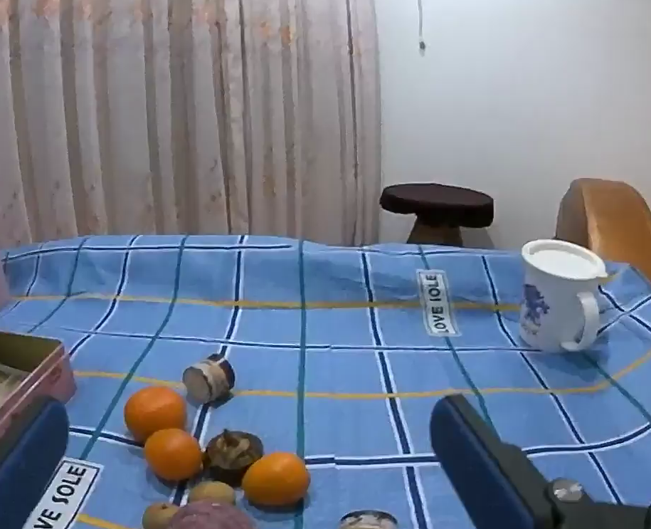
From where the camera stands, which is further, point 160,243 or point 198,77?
point 198,77

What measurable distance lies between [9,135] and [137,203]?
517 millimetres

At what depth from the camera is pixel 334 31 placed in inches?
83.04

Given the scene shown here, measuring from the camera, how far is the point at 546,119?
7.157ft

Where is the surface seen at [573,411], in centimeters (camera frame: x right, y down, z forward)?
(22.3, 12.3, 32.4)

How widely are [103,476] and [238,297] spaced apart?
28.5 cm

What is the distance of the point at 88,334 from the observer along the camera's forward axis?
419mm

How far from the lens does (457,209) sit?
2.060 m

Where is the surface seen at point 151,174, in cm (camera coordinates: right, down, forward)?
(-58.3, -31.0, 137.6)

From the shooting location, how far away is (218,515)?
0.584 ft

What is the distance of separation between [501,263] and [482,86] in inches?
86.29

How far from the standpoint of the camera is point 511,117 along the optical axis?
228.2cm

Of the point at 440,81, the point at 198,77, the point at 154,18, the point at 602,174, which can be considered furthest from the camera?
the point at 440,81

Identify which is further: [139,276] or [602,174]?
[602,174]

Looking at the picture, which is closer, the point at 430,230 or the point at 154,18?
the point at 154,18

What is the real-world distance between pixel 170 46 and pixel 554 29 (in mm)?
2050

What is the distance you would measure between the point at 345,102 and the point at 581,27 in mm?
1497

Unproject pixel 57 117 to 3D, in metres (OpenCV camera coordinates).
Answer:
(-0.725, -0.420, 0.994)

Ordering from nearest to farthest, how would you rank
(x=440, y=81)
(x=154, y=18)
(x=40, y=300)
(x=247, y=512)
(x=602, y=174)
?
(x=247, y=512) → (x=40, y=300) → (x=154, y=18) → (x=602, y=174) → (x=440, y=81)

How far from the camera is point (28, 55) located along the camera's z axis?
90.3cm

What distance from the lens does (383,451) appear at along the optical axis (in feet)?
0.946

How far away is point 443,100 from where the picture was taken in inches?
96.51

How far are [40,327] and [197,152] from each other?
1.177 metres
